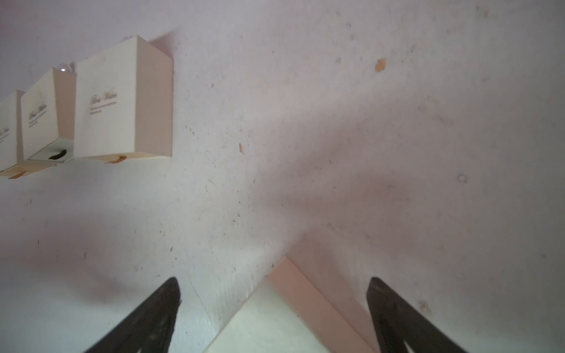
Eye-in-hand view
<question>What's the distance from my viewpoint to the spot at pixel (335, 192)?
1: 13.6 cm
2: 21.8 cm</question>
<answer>1</answer>
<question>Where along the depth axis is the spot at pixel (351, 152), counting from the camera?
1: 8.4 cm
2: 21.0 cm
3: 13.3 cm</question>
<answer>3</answer>
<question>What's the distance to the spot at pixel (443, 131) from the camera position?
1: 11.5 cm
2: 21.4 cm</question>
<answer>1</answer>
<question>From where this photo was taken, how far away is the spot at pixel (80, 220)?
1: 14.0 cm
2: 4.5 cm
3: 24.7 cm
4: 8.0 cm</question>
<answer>3</answer>
